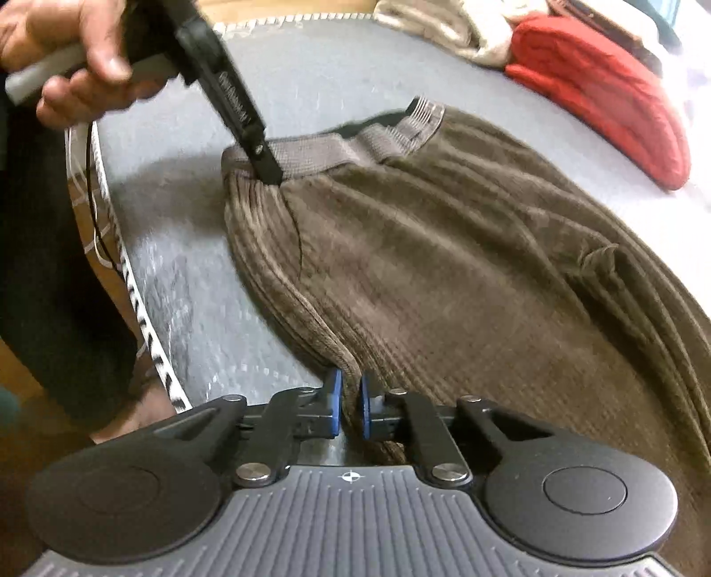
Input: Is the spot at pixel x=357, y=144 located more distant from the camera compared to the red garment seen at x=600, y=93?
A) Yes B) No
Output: B) No
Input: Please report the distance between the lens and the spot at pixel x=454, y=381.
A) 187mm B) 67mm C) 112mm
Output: A) 187mm
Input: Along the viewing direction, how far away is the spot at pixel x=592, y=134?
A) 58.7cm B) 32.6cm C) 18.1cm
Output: A) 58.7cm
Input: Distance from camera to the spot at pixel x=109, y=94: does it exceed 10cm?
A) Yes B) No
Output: A) Yes
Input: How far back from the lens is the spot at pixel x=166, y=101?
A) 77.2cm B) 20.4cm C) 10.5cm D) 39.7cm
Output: D) 39.7cm
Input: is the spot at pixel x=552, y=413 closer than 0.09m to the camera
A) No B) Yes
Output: A) No
